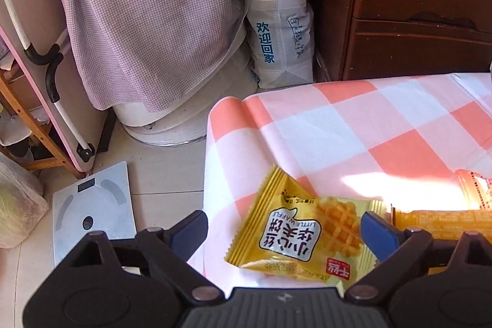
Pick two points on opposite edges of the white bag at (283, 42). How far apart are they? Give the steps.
Actual size ≈ 15.6 cm
Edges: (249, 44), (314, 41)
Size in pixels = √((314 - 249)² + (44 - 41)²) = 65 px
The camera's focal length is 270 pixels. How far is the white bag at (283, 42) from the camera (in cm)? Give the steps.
Distance from the camera = focal length · actual size / size in pixels = 270 · 15.6 / 65 = 64.8 cm
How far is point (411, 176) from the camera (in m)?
0.190
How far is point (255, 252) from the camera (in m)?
0.144
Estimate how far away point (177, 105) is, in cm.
51.7
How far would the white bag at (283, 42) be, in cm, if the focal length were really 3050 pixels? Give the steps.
Distance from the camera = focal length · actual size / size in pixels = 3050 · 15.6 / 65 = 732.0 cm
